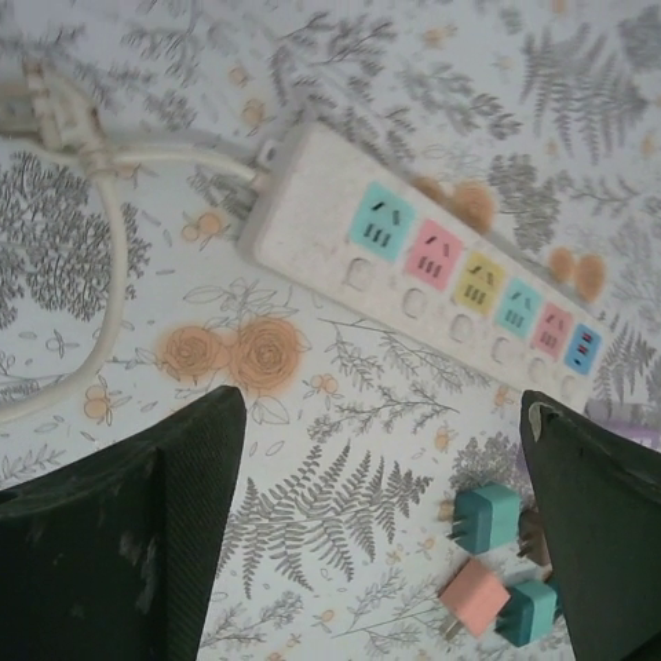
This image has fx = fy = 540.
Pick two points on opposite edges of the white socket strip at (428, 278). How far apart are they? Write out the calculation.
Actual span ~ 7.7 cm
Endpoints: (402, 332), (458, 220)
Apparent span = sqrt((458 - 402)**2 + (332 - 220)**2) = 125 px
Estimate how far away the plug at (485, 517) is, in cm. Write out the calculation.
Actual span ~ 5.0 cm
Endpoints: (480, 552), (490, 484)
Apparent span = sqrt((490 - 480)**2 + (552 - 484)**2) = 69 px
Distance from the camera = focal length * actual span / apparent span = 540 * 5.0 / 69 = 39.1 cm
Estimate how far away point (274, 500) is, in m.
0.325
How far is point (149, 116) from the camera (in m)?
0.255
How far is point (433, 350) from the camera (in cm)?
37.4
